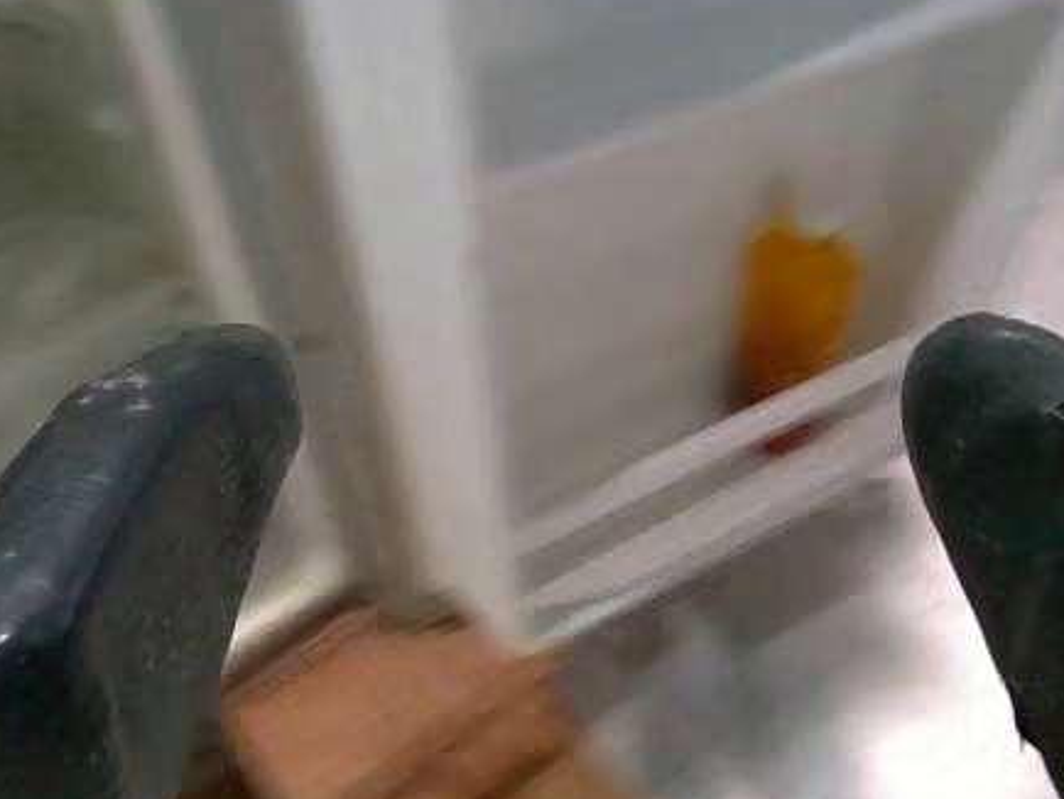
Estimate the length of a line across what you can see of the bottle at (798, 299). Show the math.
Actual size ≈ 6.8 cm
Edges: (741, 294), (854, 304)
Size in pixels = sqrt((854 - 741)^2 + (304 - 294)^2) = 113 px
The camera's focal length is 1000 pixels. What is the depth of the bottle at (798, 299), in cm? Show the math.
Distance = focal length * actual size / size in pixels = 1000 * 6.8 / 113 = 60.2 cm
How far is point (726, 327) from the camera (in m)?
0.60
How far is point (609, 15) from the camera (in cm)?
39.0
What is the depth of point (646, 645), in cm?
90.0
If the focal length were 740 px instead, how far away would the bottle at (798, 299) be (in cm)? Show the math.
Distance = focal length * actual size / size in pixels = 740 * 6.8 / 113 = 44.5 cm
